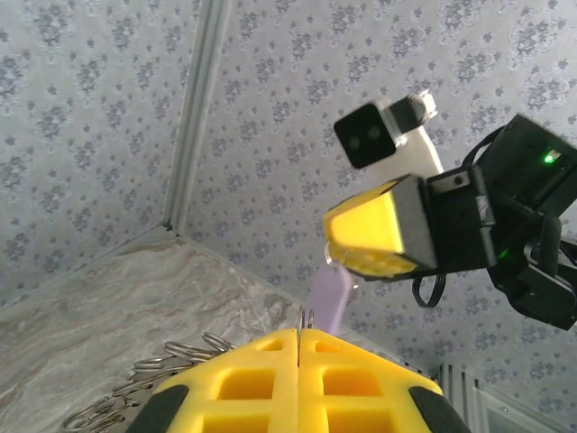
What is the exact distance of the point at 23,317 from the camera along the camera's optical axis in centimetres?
55.4

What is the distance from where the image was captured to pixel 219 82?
0.747m

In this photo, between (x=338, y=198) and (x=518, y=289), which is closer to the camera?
(x=518, y=289)

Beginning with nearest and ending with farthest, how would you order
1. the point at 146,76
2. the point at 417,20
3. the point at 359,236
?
1. the point at 359,236
2. the point at 417,20
3. the point at 146,76

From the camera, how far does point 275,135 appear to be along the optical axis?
0.745m

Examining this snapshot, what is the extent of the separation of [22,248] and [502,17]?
828 mm

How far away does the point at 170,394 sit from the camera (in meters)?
0.062

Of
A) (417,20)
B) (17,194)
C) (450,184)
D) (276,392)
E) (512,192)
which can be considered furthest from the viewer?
(417,20)

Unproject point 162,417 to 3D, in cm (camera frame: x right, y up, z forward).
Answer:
(-2.1, -3.2, 5.6)

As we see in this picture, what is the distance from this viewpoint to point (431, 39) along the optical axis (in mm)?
580

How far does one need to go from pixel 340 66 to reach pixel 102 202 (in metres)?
0.516

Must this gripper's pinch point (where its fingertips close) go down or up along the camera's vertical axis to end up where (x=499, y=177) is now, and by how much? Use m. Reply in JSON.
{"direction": "up", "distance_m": 0.065}

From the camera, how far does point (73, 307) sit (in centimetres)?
59.8

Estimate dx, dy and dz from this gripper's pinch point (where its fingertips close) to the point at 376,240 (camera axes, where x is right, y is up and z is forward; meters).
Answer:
(0.043, 0.023, 0.097)

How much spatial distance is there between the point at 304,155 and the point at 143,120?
321 millimetres

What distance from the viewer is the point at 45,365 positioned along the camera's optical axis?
505 mm

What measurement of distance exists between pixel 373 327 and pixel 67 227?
662mm

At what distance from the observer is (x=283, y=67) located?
68.7 centimetres

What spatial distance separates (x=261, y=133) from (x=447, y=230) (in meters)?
0.585

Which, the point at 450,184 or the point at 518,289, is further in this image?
the point at 518,289

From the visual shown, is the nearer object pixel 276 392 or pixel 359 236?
pixel 276 392

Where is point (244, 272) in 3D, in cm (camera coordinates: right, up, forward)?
(-12.2, -14.1, 89.7)

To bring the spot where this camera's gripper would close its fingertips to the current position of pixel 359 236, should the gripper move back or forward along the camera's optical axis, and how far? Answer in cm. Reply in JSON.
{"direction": "forward", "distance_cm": 9.8}

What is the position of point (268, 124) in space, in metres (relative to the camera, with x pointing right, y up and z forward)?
(-0.052, 0.193, 0.742)

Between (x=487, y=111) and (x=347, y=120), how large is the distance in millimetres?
445

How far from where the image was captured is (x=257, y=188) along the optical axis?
2.649 feet

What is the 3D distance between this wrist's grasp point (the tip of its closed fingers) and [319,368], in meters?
0.023
